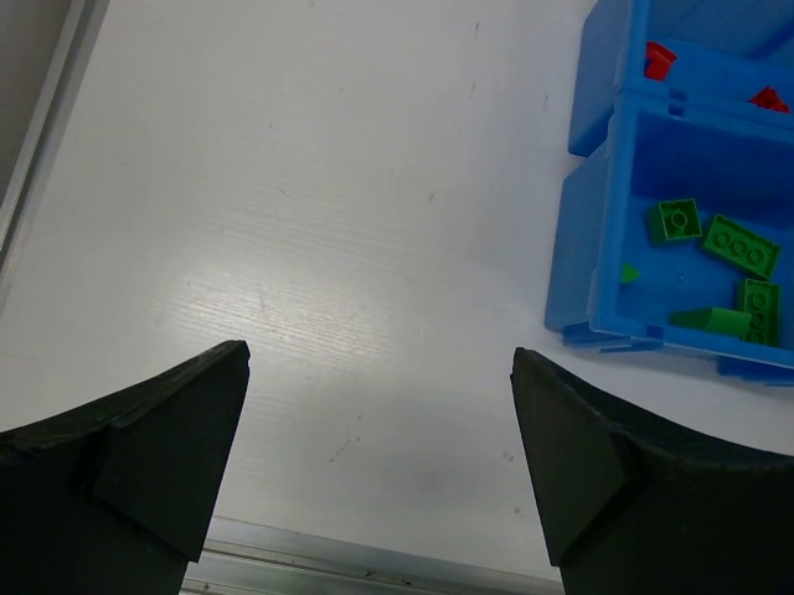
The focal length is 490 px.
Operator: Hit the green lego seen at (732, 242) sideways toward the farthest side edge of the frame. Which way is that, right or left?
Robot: Left.
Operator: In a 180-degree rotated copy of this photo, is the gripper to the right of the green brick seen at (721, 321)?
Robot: Yes.
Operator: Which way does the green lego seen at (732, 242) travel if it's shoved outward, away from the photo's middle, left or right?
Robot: Right.
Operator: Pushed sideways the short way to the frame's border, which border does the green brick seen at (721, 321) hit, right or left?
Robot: Right.
